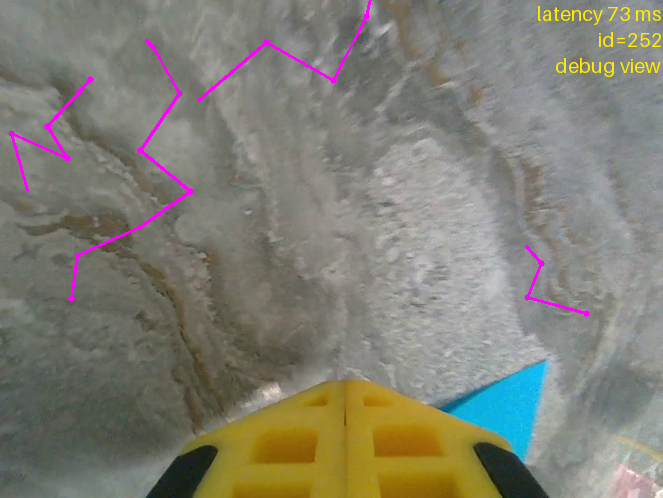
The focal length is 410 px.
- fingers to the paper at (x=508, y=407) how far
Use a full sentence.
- The gap from the gripper tips to the paper at (x=508, y=407) is around 0.100 m.
